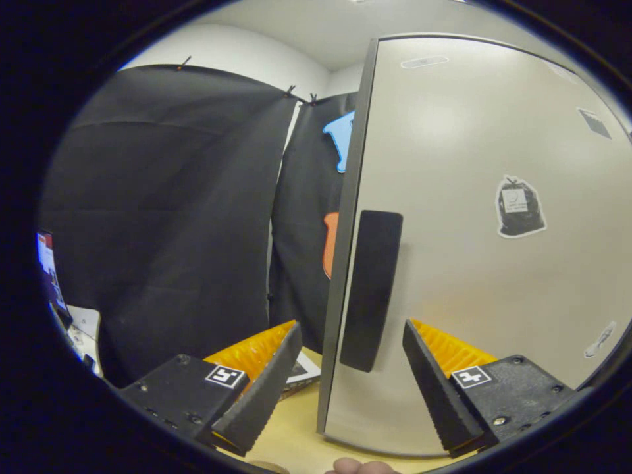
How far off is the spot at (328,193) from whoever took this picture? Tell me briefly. About 86.3 cm from the camera.
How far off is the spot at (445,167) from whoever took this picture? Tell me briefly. About 13.4 cm from the camera.
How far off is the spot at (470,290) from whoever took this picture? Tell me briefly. About 12.0 cm from the camera.
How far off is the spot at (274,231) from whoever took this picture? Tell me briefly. About 93.9 cm from the camera.
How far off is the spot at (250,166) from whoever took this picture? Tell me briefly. About 78.3 cm from the camera.
